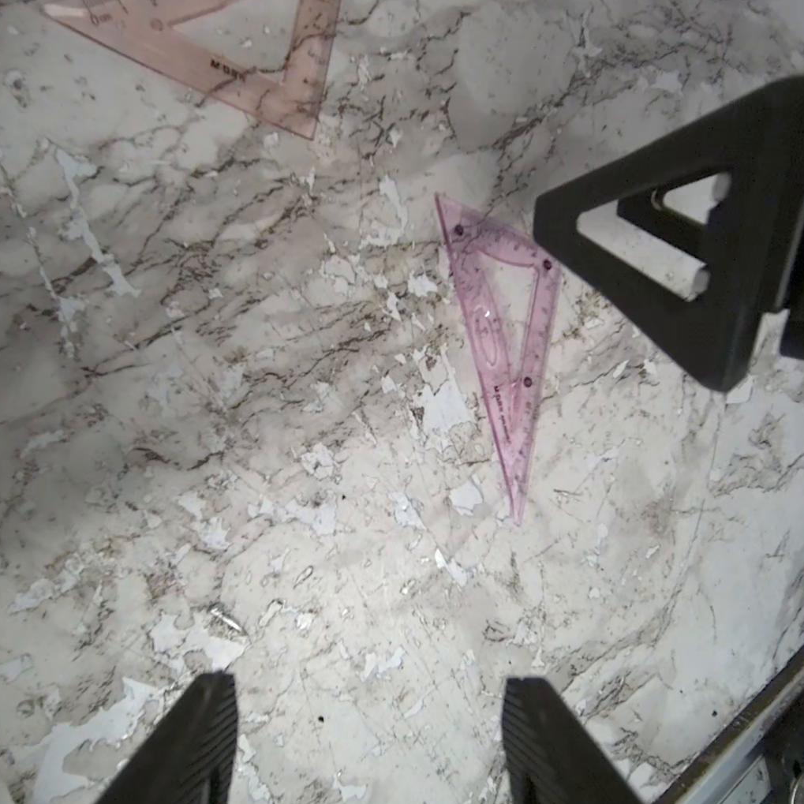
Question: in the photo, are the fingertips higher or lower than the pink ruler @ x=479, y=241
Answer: The fingertips are lower in the photo.

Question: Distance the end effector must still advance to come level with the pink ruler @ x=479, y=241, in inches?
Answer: Around 6.5 inches to go.

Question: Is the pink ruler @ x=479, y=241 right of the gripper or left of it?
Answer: Right.

